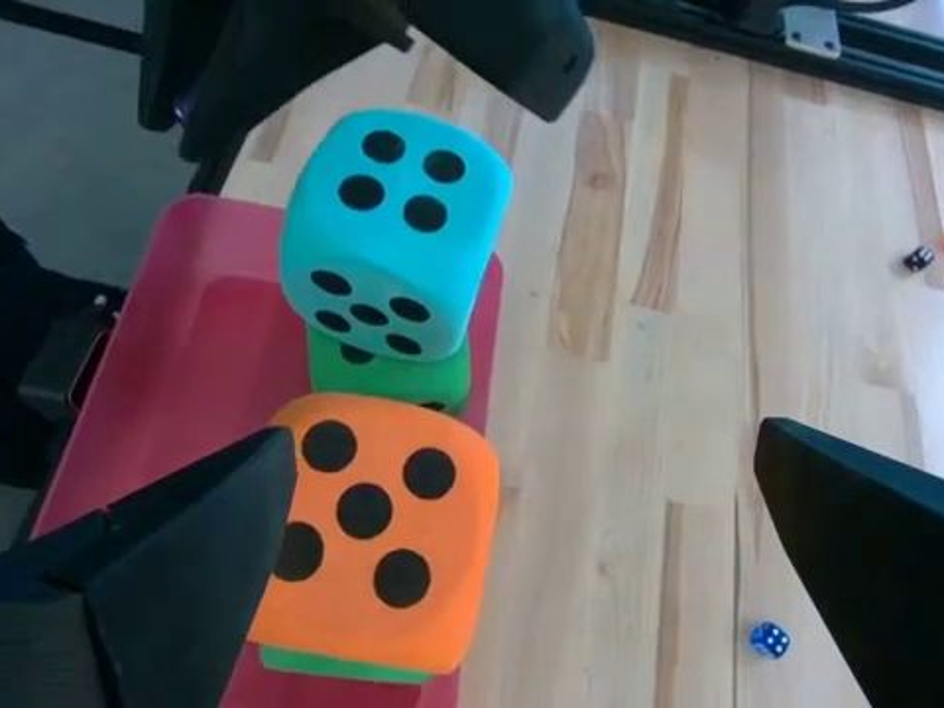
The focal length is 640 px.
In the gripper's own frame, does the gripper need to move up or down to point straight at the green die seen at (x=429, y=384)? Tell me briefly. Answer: Move down.
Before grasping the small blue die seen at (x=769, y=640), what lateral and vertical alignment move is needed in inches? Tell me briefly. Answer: 5.8 inches to the right and 8.4 inches down, roughly.
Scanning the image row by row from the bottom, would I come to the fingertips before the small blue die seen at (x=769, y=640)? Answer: Nope.
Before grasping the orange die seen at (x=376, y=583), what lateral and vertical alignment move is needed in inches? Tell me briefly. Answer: 1.6 inches to the left and 2.9 inches down, roughly.
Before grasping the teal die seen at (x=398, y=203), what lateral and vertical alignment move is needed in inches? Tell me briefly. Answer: 1.7 inches to the left and 0.9 inches up, roughly.
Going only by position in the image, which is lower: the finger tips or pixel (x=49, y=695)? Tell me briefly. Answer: Pixel (x=49, y=695) is lower in the image.
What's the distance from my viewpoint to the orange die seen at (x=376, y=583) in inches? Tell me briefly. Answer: The orange die seen at (x=376, y=583) sits about 7.4 inches away.
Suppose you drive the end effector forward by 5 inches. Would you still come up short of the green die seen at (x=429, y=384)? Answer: yep
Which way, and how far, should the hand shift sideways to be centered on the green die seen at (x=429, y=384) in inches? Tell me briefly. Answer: 1.4 inches to the left, roughly.
